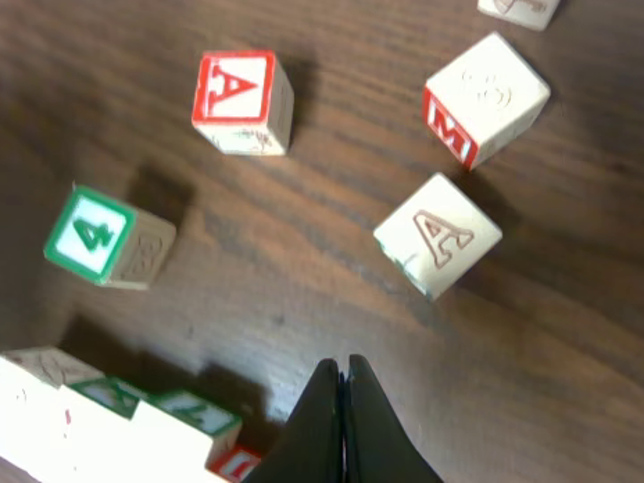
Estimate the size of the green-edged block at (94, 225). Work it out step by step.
Real span ≈ 3.0 cm
Edges: (71, 271), (108, 198)
Span in pixels = √((108 − 71)² + (271 − 198)²) = 82 px
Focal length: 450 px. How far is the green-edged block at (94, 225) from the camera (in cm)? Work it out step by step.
Distance = focal length × real span / span in pixels = 450 × 3.0 / 82 = 16.5 cm
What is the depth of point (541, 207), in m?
0.169
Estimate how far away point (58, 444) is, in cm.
15.2
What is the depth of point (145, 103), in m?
0.207
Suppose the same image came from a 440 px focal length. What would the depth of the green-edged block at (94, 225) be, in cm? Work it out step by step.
Distance = focal length × real span / span in pixels = 440 × 3.0 / 82 = 16.1 cm
